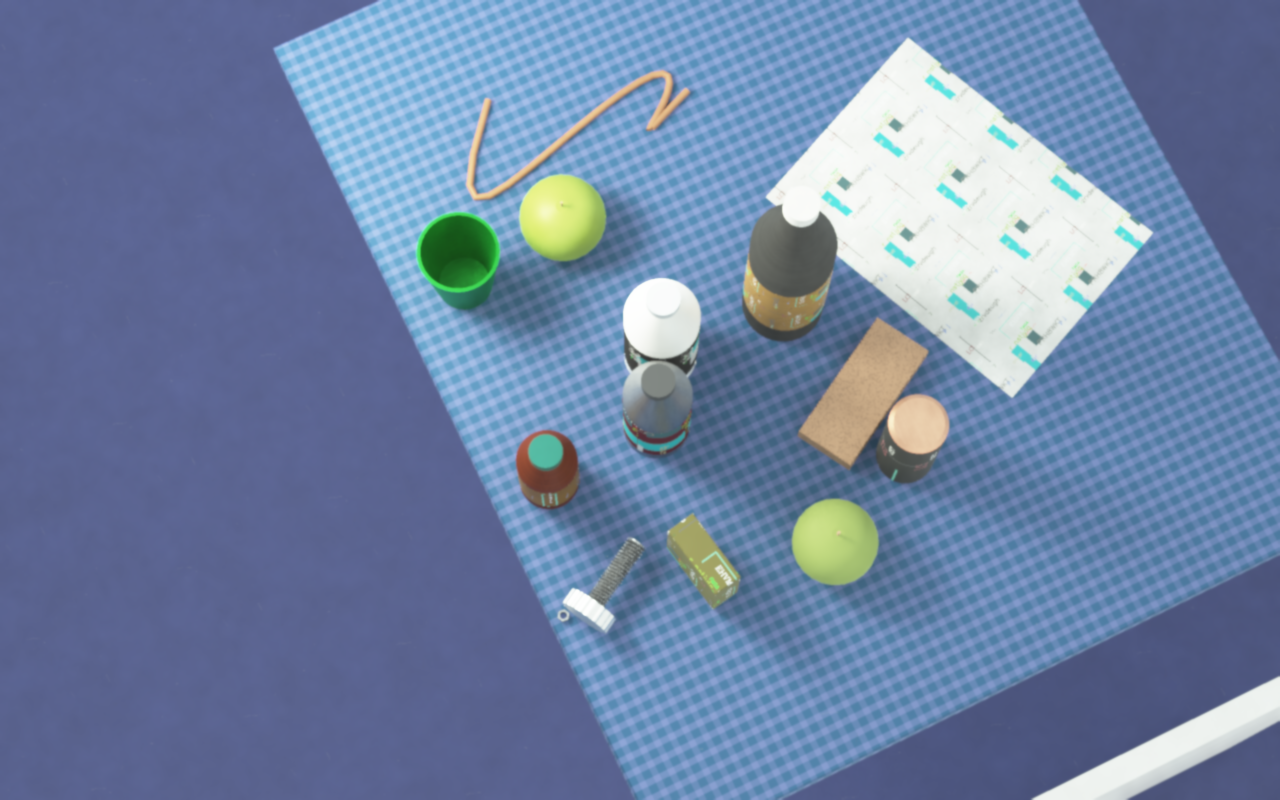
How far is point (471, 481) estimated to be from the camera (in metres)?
3.480

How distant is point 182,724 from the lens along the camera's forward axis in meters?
3.407

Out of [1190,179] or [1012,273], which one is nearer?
[1012,273]

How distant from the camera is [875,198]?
260.1 cm

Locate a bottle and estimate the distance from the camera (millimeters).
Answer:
(789,267), 2368 millimeters

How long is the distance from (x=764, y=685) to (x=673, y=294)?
14.72 inches

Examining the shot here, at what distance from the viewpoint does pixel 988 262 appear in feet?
8.485

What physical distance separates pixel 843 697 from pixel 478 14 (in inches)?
28.96

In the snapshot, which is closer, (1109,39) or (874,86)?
(874,86)

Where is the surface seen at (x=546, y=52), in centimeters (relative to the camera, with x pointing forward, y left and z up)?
(263.4, 8.9, 33.1)

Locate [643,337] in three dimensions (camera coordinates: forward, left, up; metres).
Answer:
(2.421, -0.003, 0.055)

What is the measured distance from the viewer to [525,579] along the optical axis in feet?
11.323

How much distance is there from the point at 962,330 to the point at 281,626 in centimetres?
119.3

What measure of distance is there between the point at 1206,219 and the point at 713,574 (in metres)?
1.369

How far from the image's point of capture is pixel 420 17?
2642 millimetres

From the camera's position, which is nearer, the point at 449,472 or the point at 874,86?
the point at 874,86

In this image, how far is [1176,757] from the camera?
2.114m

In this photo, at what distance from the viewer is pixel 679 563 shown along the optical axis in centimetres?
251.0
